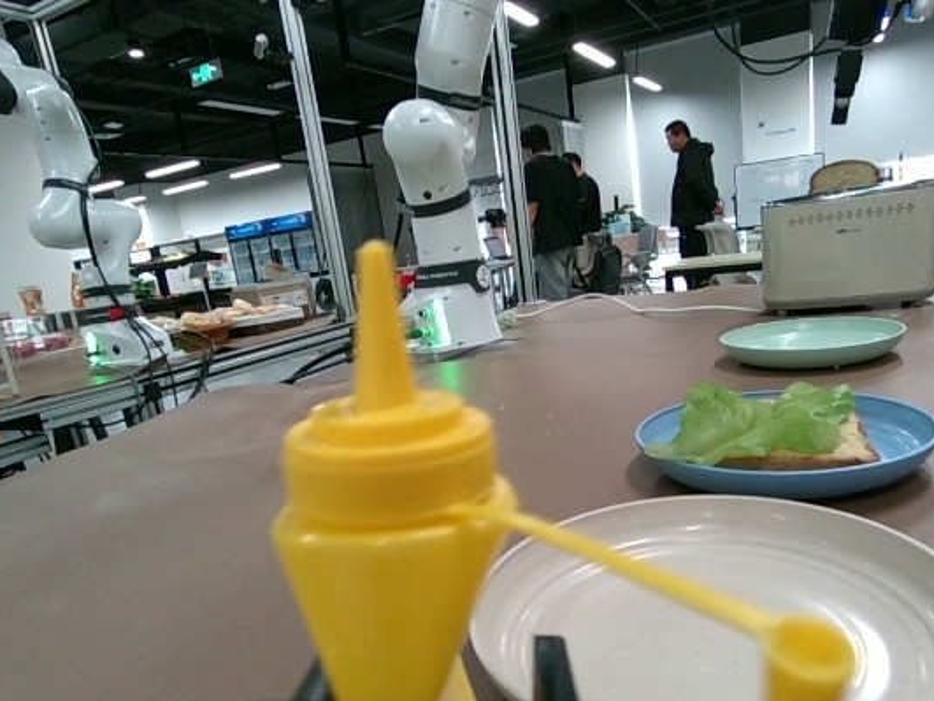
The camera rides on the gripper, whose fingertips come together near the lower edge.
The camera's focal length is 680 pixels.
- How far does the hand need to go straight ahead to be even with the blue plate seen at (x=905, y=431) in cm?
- 31 cm.
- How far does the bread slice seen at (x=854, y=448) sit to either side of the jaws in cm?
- 24 cm to the right.
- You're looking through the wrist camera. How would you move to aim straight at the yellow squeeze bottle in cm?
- 1 cm to the left, 4 cm up.
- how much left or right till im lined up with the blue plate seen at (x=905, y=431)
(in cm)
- 30 cm to the right.
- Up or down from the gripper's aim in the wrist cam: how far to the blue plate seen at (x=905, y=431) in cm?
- 2 cm up.
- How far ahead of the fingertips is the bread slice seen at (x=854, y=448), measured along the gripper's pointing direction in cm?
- 27 cm.
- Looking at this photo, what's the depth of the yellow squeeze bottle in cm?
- 10 cm.
